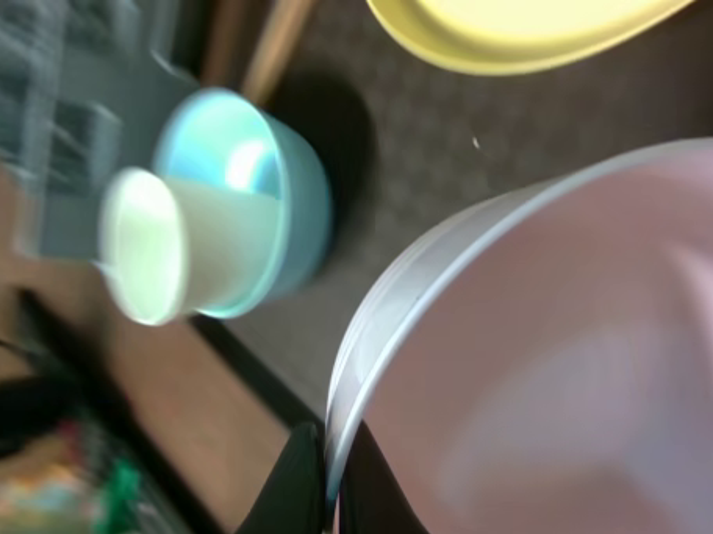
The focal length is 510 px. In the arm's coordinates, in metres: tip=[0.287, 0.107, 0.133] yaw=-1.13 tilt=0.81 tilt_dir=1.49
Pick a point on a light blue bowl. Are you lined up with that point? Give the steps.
Light blue bowl: at (229, 149)
Going straight down, the gripper lands at: (419, 419)
Error right in the picture ~ -0.194 m
Error up in the picture ~ 0.100 m
Picture right, in the arm's axes = (cos(yaw), sin(yaw)) = (cos(-1.13), sin(-1.13)) = (0.427, -0.904)
Picture up, in the arm's axes = (-sin(yaw), cos(yaw)) = (0.904, 0.427)
Move = error right * picture right + error up * picture up = -0.194 * (0.427, -0.904) + 0.100 * (0.904, 0.427) = (0.008, 0.218) m
Target = tip + move = (0.287, 0.107) + (0.008, 0.218) = (0.295, 0.325) m
Length of the move = sqrt(0.008**2 + 0.218**2) = 0.218 m
Lined up (within 0.02 m)? 0.218 >= 0.02, so no
